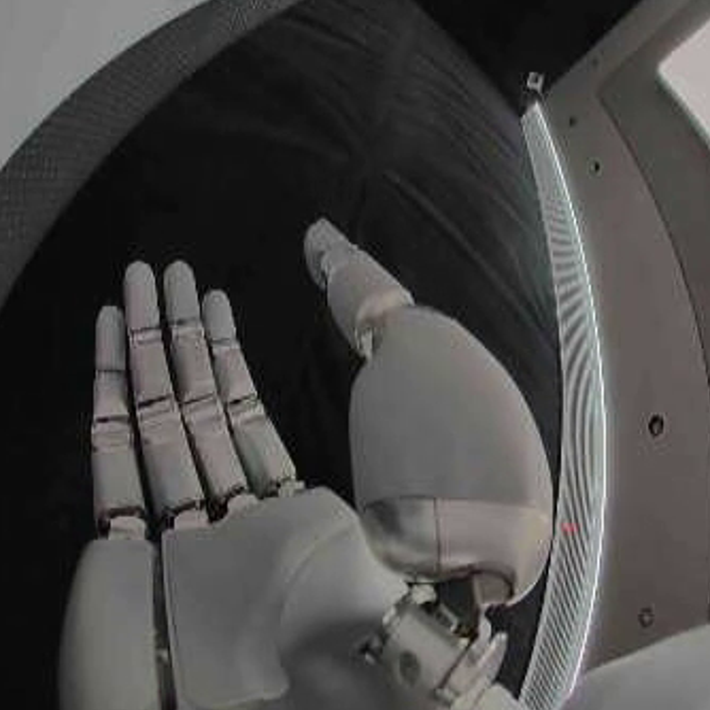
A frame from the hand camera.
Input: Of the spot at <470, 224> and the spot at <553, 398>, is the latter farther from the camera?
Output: Yes.
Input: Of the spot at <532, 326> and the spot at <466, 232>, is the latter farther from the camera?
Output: No.
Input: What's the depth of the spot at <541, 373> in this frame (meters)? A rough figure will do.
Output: 1.5 m.
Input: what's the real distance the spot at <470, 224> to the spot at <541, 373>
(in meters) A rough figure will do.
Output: 0.8 m.
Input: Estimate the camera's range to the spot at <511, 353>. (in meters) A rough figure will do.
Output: 1.3 m.
